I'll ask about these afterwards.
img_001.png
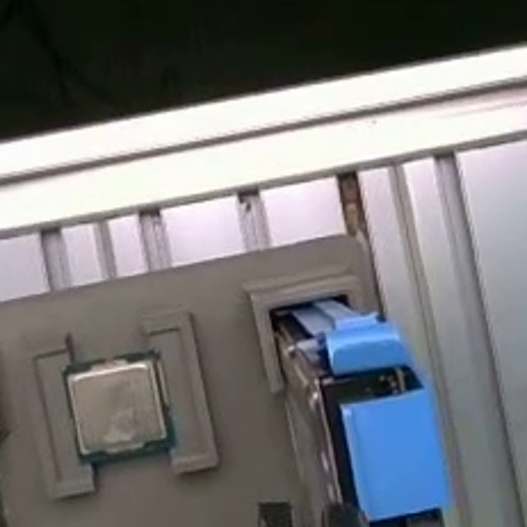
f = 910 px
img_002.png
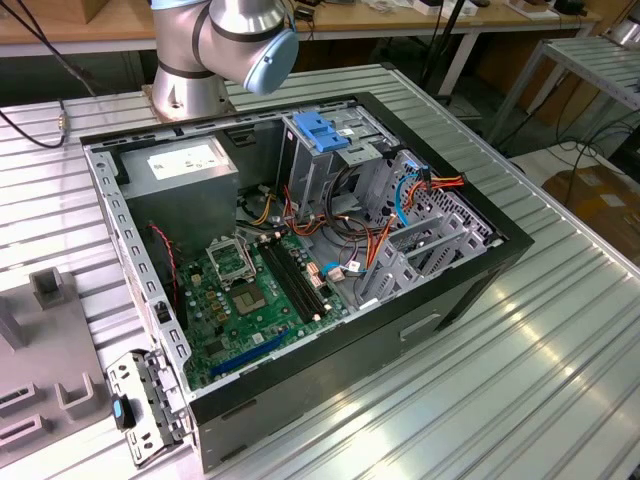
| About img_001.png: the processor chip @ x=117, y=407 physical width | 3 cm |
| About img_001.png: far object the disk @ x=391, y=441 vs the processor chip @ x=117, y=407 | The processor chip |
